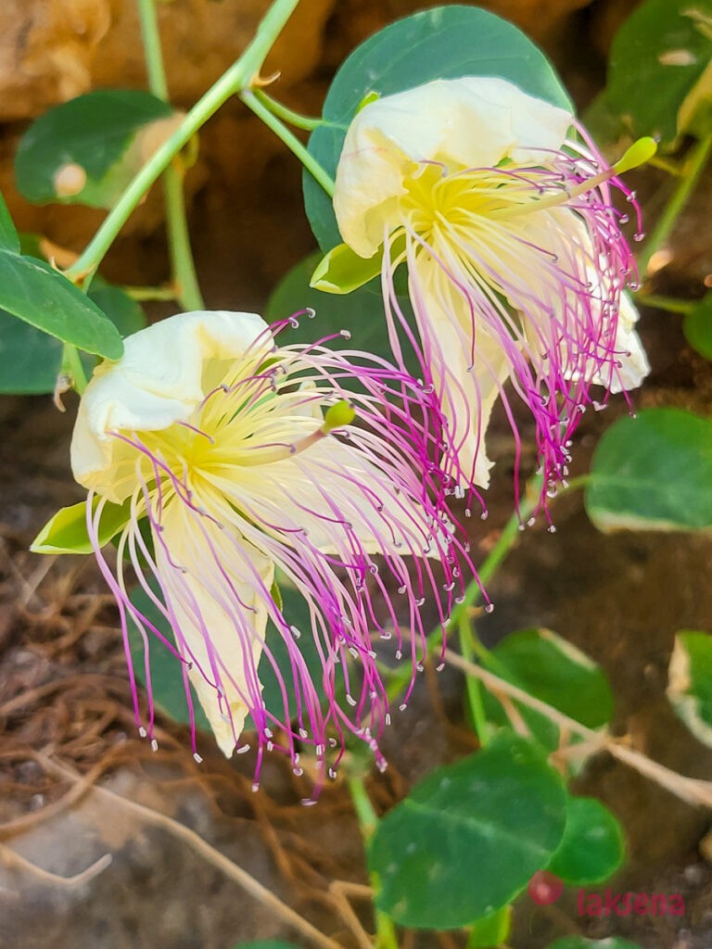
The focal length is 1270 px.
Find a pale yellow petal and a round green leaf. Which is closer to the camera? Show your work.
Pale yellow petal: at (153, 388), depth: about 12.8 cm
Round green leaf: at (413, 69), depth: about 16.0 cm
Depths: 12.8 < 16.0
Closer: pale yellow petal
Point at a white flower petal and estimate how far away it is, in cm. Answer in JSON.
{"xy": [435, 137], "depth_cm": 13.2}
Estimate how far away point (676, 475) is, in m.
0.206
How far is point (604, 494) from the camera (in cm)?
21.1
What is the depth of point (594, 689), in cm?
21.0
